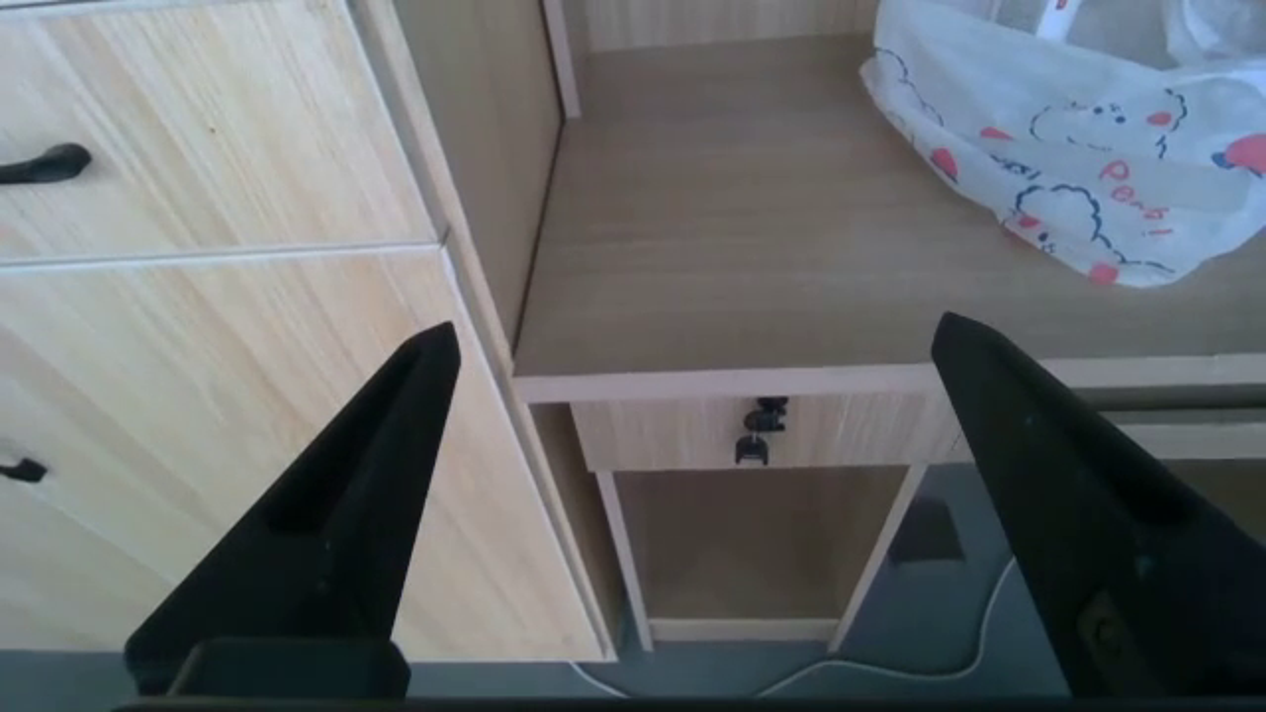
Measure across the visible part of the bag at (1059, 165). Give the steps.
Real span ≈ 13.0 cm
Edge pixels: (1044, 252), (1081, 47)
Apparent span = √((1081 - 1044)² + (252 - 47)²) = 208 px
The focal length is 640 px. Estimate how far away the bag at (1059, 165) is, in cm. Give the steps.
Depth = focal length × real span / apparent span = 640 × 13.0 / 208 = 40.0 cm
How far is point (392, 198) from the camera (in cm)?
33.6
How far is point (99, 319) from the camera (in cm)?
37.8
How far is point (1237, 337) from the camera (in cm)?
40.1
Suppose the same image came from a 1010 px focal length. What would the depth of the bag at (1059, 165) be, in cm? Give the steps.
Depth = focal length × real span / apparent span = 1010 × 13.0 / 208 = 63.1 cm
